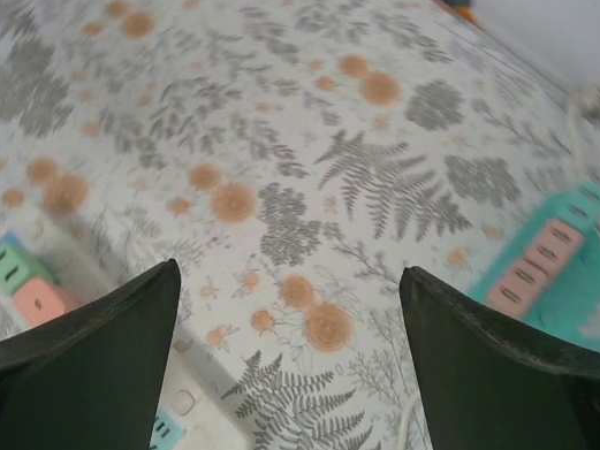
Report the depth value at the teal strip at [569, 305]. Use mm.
347 mm
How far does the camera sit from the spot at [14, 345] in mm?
80 mm
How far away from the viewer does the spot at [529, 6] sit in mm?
442 mm
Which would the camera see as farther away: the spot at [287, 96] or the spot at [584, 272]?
The spot at [287, 96]
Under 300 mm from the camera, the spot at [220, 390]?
Nope
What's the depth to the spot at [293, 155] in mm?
453 mm
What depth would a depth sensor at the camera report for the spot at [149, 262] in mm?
423 mm
